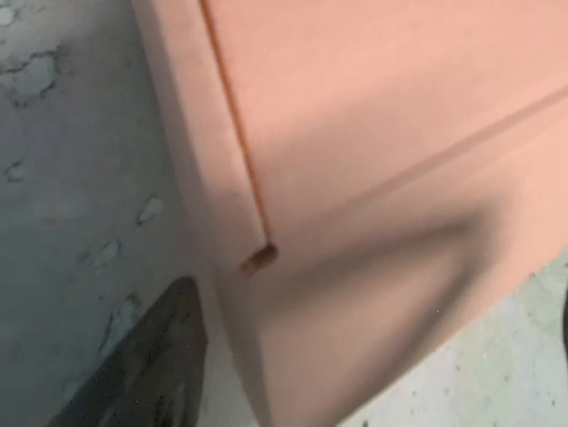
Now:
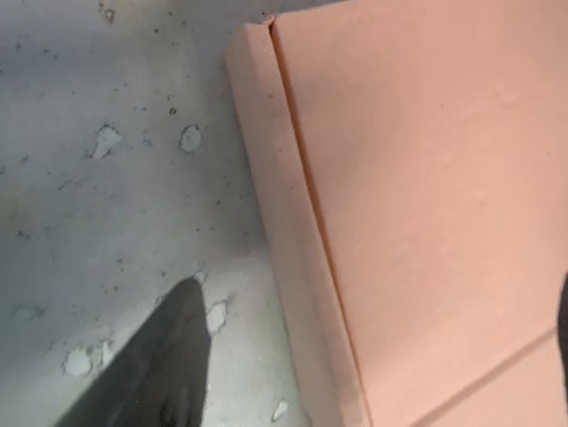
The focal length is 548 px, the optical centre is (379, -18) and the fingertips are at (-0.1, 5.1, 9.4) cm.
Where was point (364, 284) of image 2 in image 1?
out of view
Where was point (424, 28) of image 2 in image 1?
out of view
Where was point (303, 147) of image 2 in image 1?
out of view
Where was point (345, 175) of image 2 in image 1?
out of view
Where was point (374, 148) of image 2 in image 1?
out of view
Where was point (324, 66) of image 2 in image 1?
out of view
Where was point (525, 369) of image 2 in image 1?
[510, 141]
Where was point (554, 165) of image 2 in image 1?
out of view
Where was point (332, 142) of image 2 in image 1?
out of view
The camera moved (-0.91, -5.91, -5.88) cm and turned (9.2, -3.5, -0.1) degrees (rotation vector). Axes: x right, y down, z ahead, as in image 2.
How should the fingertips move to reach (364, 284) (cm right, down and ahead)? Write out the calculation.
Same point in image 1: out of view, so can't triangulate
Depth ≈ 13.8 cm
Right of the camera ≈ -0.3 cm
Down from the camera ≈ 7.1 cm
Offset = (right, down, depth) - fingertips = (-0.3, 7.1, 13.8) - (-0.1, 5.1, 9.4) = (-0.2, 2.0, 4.4) cm
Would the fingertips close on that exact spot? no
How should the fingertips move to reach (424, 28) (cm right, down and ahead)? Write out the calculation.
Same point in image 1: out of view, so can't triangulate
Depth ≈ 16.6 cm
Right of the camera = (x - centre x) * depth / focal length = (424 - 379) * 16.6 / 548 = 1.4 cm
Down from the camera = (y - centre y) * depth / focal length = (28 - (-18)) * 16.6 / 548 = 1.4 cm
Offset = (right, down, depth) - fingertips = (1.4, 1.4, 16.6) - (-0.1, 5.1, 9.4) = (1.5, -3.7, 7.2) cm
Would the fingertips close on that exact spot? no
